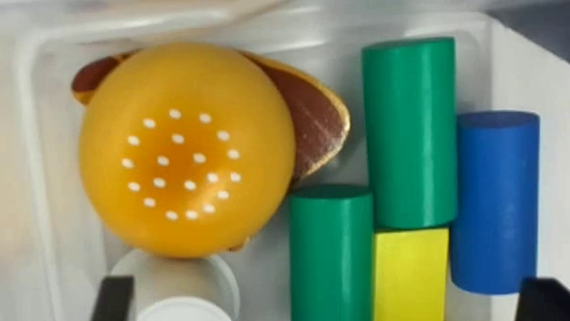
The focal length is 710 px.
After turning the image a quarter turn clockwise, would the blue cylinder located at (x=496, y=202) sit below or above the toy bun?
A: above
B: below
Answer:
B
If some code reports x(the blue cylinder located at (x=496, y=202)) > x(the toy bun) for this photo, which way across the image, left or right, does its x-axis run?
A: right
B: left
Answer:
A
